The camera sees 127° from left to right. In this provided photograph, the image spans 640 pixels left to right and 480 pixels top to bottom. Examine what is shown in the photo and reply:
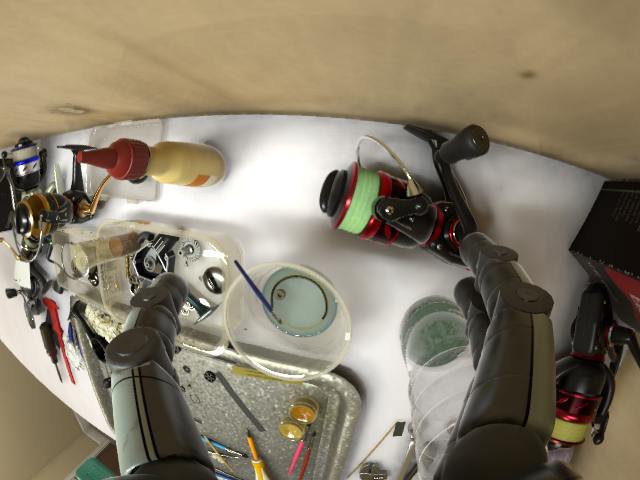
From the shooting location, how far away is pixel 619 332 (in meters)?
0.14

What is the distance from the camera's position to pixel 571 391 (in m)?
0.18

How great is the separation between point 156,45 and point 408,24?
0.331 feet

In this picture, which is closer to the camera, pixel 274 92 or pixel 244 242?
pixel 274 92

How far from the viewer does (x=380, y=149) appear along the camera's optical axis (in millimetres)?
216

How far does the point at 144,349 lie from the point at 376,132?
0.688 feet

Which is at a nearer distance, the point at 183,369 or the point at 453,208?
the point at 453,208

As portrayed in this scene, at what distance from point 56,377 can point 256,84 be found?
713mm

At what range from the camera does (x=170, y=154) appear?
17.5 centimetres

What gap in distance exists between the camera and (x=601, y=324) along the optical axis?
162 millimetres

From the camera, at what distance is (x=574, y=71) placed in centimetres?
6.1

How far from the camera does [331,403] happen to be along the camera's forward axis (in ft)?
0.86

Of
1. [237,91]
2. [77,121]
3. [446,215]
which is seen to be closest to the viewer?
[237,91]

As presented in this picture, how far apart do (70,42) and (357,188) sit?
0.551ft

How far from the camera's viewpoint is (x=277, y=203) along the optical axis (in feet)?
0.78

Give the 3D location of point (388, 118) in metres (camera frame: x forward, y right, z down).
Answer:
(0.200, 0.052, -0.092)

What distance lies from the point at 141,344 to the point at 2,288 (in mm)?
819

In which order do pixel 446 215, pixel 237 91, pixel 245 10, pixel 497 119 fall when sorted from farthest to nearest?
pixel 446 215 → pixel 237 91 → pixel 497 119 → pixel 245 10

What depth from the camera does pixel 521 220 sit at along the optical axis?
8.06 inches

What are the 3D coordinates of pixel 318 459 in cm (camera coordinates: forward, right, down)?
(28.3, -0.2, 27.0)

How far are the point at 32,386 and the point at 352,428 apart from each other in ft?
8.48

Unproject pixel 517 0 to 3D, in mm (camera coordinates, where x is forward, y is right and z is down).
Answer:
(42, 50, -61)

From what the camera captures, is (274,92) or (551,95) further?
(274,92)
